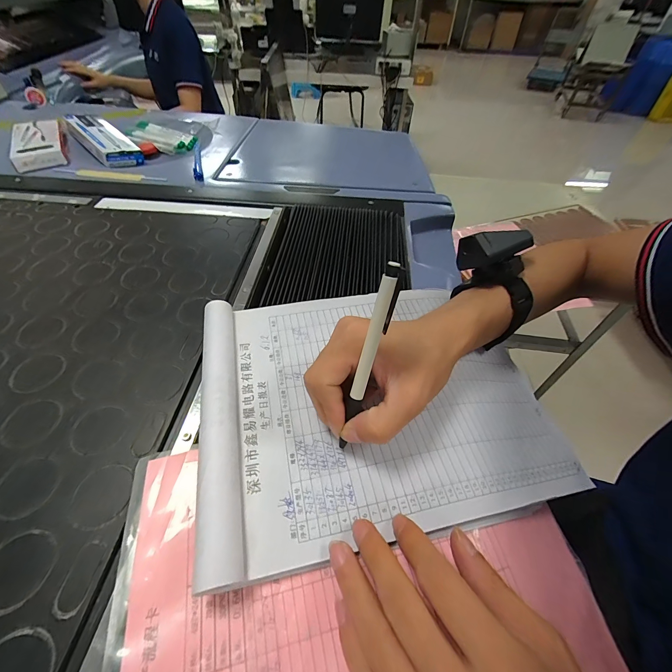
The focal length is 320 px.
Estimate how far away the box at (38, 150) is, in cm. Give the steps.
Endpoints: (9, 148), (67, 148)
Real size ≈ 10.1 cm
Size in pixels = 67 - 9 = 58 px
Depth = focal length × real size / size in pixels = 320 × 10.1 / 58 = 55.7 cm
